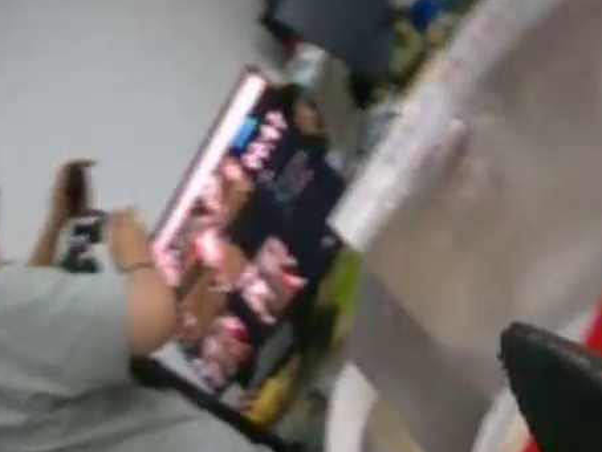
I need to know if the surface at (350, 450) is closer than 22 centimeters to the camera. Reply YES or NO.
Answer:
NO.
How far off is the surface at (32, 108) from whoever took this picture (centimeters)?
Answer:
371 centimeters.
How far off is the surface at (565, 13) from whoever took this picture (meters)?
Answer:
0.48 meters.
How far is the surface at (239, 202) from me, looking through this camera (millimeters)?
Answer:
1903 millimeters.
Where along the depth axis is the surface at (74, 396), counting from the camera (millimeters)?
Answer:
948 millimeters.
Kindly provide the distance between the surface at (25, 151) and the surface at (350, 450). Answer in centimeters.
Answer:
350 centimeters.
